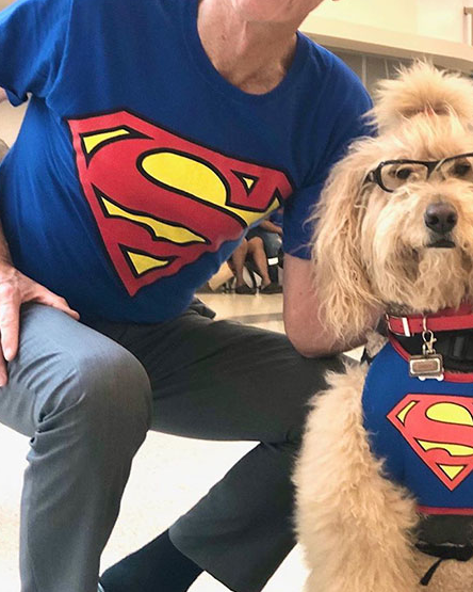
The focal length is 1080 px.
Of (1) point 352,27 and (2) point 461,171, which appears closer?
(2) point 461,171

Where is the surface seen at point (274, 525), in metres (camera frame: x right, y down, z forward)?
(0.07, 0.40, 1.88)

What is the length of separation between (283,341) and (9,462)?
197 cm

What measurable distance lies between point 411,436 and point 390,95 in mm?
542

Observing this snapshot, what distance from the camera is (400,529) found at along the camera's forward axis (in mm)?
1542

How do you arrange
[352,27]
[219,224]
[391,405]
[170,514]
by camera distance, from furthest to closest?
[352,27] → [170,514] → [219,224] → [391,405]

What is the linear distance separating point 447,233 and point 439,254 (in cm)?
4

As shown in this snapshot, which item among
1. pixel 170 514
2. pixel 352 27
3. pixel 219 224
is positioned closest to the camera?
pixel 219 224

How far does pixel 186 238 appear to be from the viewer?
1.84 m

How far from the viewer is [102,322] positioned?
194 centimetres

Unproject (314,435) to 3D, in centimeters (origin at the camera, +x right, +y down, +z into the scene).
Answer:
(12, 21, 164)

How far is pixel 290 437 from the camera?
1871mm

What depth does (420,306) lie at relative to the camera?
1.60 metres

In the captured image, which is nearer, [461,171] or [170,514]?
[461,171]

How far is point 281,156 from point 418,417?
54 centimetres

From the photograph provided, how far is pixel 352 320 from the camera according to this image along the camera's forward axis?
166cm

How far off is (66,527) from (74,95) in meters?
0.69

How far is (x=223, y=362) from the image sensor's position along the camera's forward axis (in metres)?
1.92

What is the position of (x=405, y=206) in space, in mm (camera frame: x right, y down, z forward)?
(243, -129, 1537)

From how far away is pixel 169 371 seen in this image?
1936mm

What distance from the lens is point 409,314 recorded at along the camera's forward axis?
5.32ft

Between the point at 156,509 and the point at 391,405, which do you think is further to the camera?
the point at 156,509

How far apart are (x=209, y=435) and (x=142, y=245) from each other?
385 millimetres
